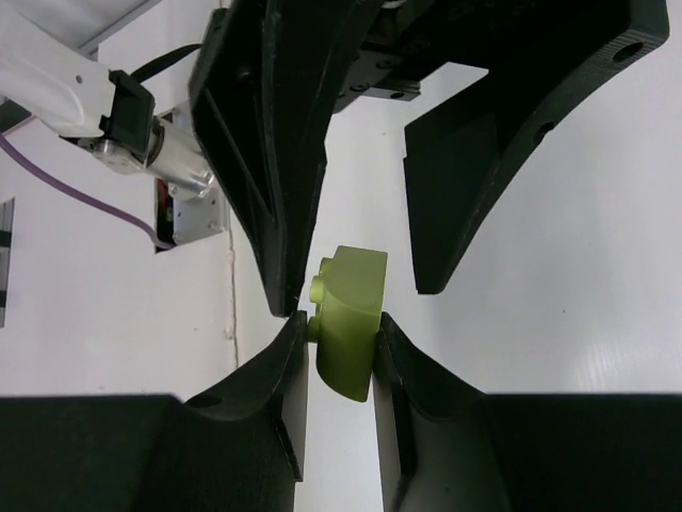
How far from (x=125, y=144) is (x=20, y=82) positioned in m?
0.094

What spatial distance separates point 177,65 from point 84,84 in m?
0.266

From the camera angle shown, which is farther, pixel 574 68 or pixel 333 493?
pixel 333 493

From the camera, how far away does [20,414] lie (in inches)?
1.30

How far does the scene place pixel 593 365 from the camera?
1.013 ft

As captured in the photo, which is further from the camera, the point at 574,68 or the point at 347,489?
the point at 347,489

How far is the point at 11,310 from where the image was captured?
70.3cm

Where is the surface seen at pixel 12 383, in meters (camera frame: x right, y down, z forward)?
(-0.539, 0.196, 0.664)

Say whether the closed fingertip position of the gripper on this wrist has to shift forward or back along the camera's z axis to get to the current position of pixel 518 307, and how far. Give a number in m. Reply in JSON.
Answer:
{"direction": "forward", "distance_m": 0.190}

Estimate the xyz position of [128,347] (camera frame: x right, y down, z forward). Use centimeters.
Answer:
(-29.0, 11.3, 54.8)

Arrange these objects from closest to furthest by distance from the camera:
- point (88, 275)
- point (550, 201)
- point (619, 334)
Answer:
point (619, 334) → point (550, 201) → point (88, 275)

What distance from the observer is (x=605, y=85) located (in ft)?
1.099

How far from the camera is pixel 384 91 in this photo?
0.167 metres

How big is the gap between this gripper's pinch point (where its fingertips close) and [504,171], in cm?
7.9

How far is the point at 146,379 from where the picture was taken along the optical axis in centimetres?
52.1

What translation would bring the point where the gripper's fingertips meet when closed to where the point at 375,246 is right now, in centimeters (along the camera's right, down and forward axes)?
(2.9, -3.5, 25.9)

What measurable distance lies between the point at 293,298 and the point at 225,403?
0.074 metres

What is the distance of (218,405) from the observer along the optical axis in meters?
0.070

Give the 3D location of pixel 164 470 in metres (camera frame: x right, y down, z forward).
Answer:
(-0.016, 0.018, 0.036)

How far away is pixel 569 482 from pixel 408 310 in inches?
14.00

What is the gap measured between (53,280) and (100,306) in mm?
139

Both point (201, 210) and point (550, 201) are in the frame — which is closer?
point (550, 201)

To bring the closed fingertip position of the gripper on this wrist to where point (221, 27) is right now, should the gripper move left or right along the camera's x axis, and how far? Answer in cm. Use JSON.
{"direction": "left", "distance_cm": 3.0}

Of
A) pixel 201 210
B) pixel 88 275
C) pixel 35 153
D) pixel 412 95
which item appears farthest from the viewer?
pixel 35 153

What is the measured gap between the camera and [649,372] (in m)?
0.292

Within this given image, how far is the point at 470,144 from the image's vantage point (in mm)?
154

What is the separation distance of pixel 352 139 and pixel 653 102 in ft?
0.858
